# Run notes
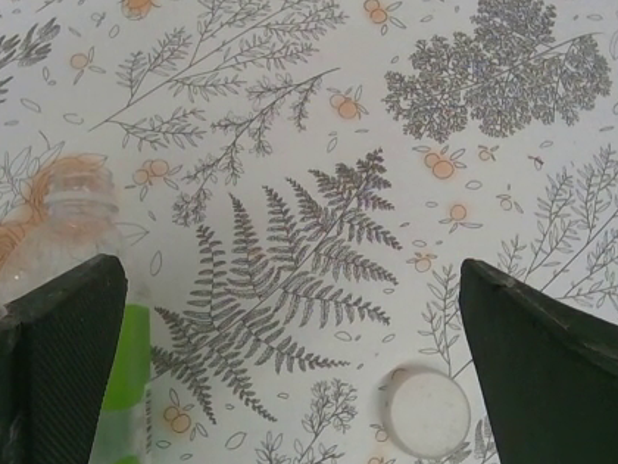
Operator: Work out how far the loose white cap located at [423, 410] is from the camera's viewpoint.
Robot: 27.2 cm
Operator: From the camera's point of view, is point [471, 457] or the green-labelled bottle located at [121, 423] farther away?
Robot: point [471, 457]
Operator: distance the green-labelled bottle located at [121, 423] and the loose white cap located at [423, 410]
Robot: 13.4 cm
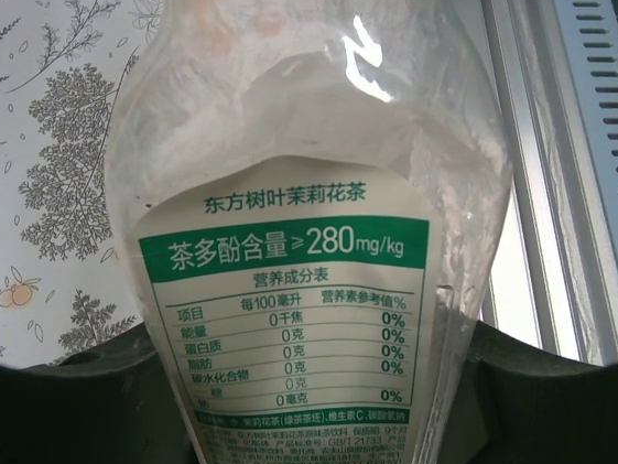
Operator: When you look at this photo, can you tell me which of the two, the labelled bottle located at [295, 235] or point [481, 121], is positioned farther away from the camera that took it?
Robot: point [481, 121]
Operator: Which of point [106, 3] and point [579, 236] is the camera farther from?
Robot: point [106, 3]
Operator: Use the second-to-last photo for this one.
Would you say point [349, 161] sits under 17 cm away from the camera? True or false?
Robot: false
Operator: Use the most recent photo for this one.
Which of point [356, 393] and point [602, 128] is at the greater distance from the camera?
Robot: point [602, 128]
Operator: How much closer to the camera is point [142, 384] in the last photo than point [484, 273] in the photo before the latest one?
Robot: 6.3 cm
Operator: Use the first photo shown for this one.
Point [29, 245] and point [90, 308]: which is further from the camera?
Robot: point [29, 245]
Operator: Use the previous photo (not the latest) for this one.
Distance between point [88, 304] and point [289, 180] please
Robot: 18.5 cm
